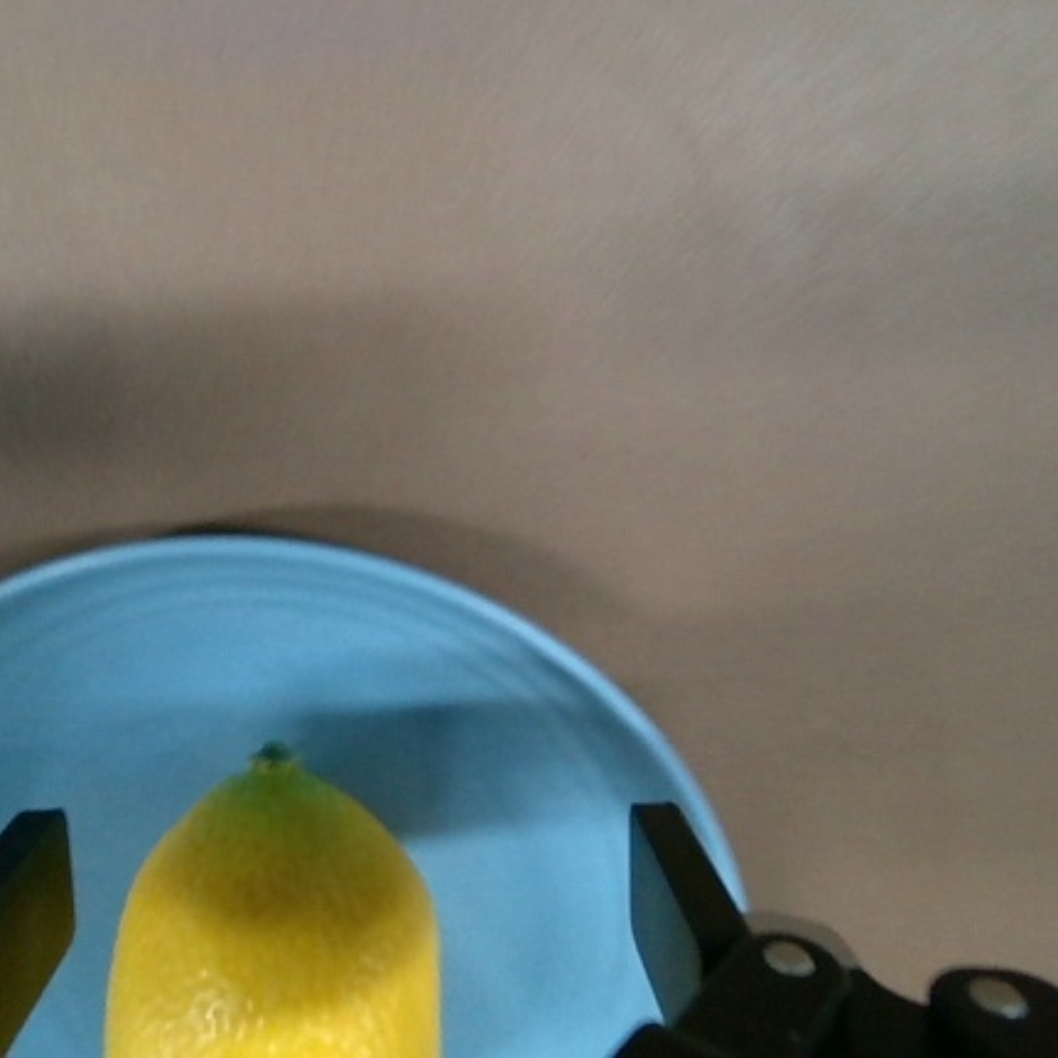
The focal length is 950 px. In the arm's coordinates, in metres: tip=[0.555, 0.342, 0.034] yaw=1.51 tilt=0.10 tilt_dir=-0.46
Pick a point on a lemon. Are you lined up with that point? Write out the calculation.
Lemon: pixel (276, 924)
Going straight down, the gripper lands at: (367, 732)
Gap right in the picture ≈ -0.011 m
Gap up in the picture ≈ -0.009 m
Picture right, in the arm's axes = (cos(yaw), sin(yaw)) = (cos(1.51), sin(1.51)) = (0.061, 0.998)
Picture up, in the arm's axes = (-sin(yaw), cos(yaw)) = (-0.998, 0.061)
Move = gap right * picture right + gap up * picture up = -0.011 * (0.061, 0.998) + (-0.009) * (-0.998, 0.061) = (0.008, -0.012) m
Target = tip + move = (0.555, 0.342) + (0.008, -0.012) = (0.563, 0.330) m
Distance to move = sqrt(0.008^2 + (-0.012)^2) = 0.014 m
Lined up (within 0.02 m)? 0.014 < 0.02, so yes
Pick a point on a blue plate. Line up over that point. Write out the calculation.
Blue plate: pixel (116, 666)
Going straight down, the gripper lands at: (367, 732)
Gap right in the picture ≈ -0.050 m
Gap up in the picture ≈ 0.015 m
Picture right, in the arm's axes = (cos(yaw), sin(yaw)) = (cos(1.51), sin(1.51)) = (0.061, 0.998)
Picture up, in the arm's axes = (-sin(yaw), cos(yaw)) = (-0.998, 0.061)
Move = gap right * picture right + gap up * picture up = -0.050 * (0.061, 0.998) + 0.015 * (-0.998, 0.061) = (-0.018, -0.049) m
Target = tip + move = (0.555, 0.342) + (-0.018, -0.049) = (0.537, 0.293) m
Distance to move = sqrt((-0.018)^2 + (-0.049)^2) = 0.052 m
Already lined up (within 0.02 m)? 0.052 >= 0.02, so no
